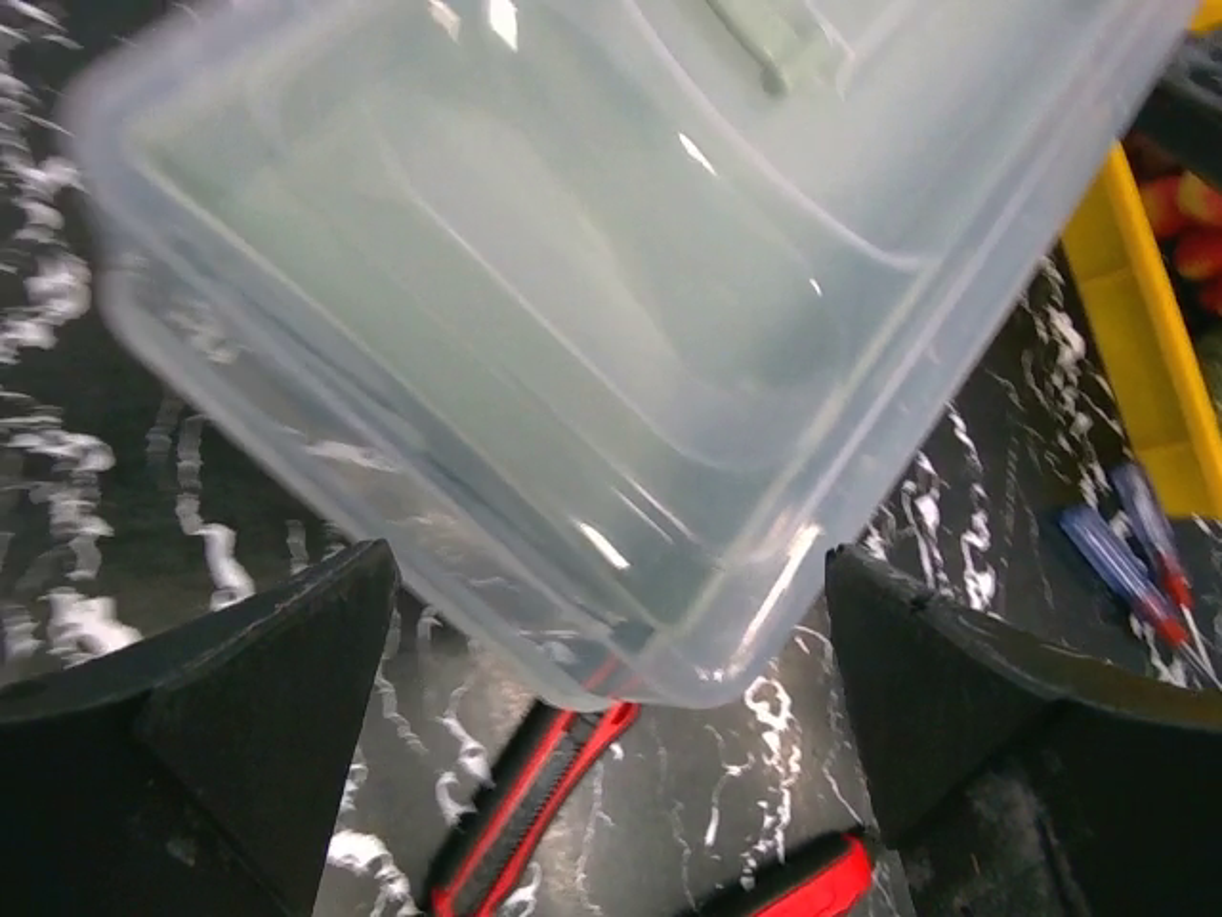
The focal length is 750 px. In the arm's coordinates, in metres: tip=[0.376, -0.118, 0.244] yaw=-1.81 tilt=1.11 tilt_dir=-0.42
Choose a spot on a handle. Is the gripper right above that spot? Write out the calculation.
Handle: at (554, 746)
Where the gripper would land: (451, 596)
Error right in the picture ≈ 0.052 m
Error up in the picture ≈ -0.069 m
Picture right, in the arm's axes = (cos(yaw), sin(yaw)) = (cos(-1.81), sin(-1.81)) = (-0.237, -0.972)
Picture up, in the arm's axes = (-sin(yaw), cos(yaw)) = (0.972, -0.237)
Move = error right × picture right + error up × picture up = 0.052 × (-0.237, -0.972) + (-0.069) × (0.972, -0.237) = (-0.079, -0.034) m
Goal = tip + move = (0.376, -0.118) + (-0.079, -0.034) = (0.297, -0.152) m
Distance to move = √((-0.079)² + (-0.034)²) = 0.086 m
Lined up (within 0.02 m)? 0.086 ≥ 0.02, so no
